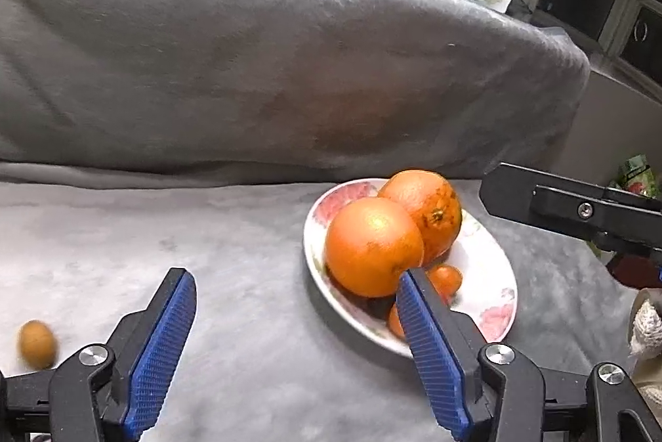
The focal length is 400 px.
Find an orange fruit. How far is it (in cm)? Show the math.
Position in the image: (375, 242)
Endpoints: (338, 281), (406, 211)
Span in pixels = sqrt((406 - 338)^2 + (281 - 211)^2) = 98 px
Actual span ≈ 6.1 cm
Distance = focal length * actual span / span in pixels = 400 * 6.1 / 98 = 24.9 cm
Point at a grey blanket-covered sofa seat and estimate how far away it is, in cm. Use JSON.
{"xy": [54, 127], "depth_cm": 26.3}
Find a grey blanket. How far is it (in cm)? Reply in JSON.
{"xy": [197, 49], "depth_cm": 25.7}
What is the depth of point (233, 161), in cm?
33.8
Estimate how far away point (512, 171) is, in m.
0.124
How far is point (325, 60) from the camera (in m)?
0.294
